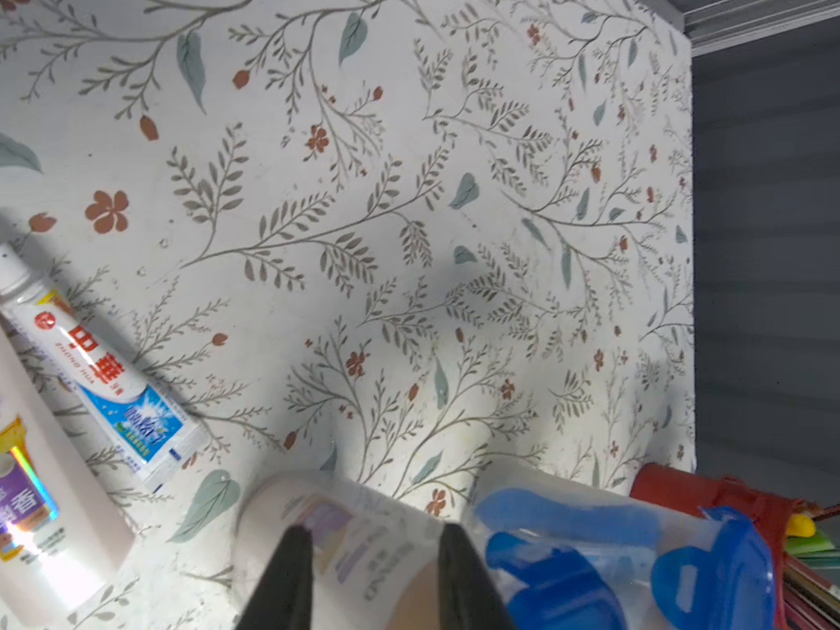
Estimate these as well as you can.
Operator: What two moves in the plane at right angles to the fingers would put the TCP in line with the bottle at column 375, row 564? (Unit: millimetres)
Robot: Right by 3 millimeters / down by 81 millimeters.
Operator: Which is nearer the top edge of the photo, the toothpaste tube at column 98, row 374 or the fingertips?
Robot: The toothpaste tube at column 98, row 374.
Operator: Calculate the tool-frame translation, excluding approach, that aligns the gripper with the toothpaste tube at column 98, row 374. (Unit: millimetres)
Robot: Left by 97 millimeters / down by 36 millimeters.
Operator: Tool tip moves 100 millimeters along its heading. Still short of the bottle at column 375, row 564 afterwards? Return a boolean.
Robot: False
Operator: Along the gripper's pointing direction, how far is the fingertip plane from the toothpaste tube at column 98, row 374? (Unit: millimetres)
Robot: 90 millimeters.
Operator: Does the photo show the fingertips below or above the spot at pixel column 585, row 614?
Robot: Above.
